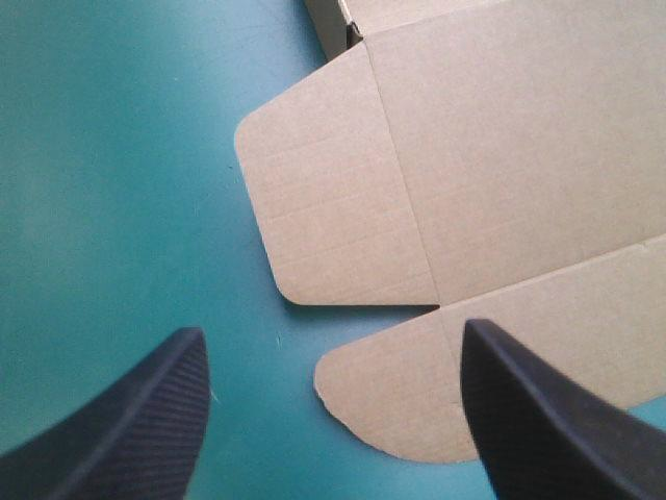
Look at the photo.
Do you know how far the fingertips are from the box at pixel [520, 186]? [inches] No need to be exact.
11
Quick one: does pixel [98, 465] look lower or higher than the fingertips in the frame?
lower
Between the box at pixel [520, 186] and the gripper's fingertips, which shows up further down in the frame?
the gripper's fingertips
